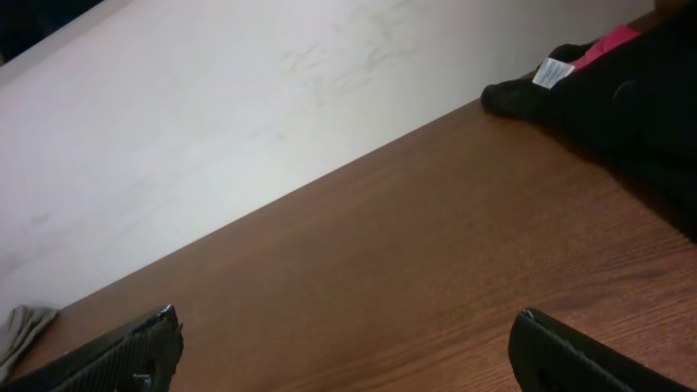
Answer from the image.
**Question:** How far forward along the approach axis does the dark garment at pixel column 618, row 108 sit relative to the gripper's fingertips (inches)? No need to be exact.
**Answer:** Around 11 inches

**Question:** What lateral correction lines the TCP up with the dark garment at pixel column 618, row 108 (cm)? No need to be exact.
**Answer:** Right 26 centimetres

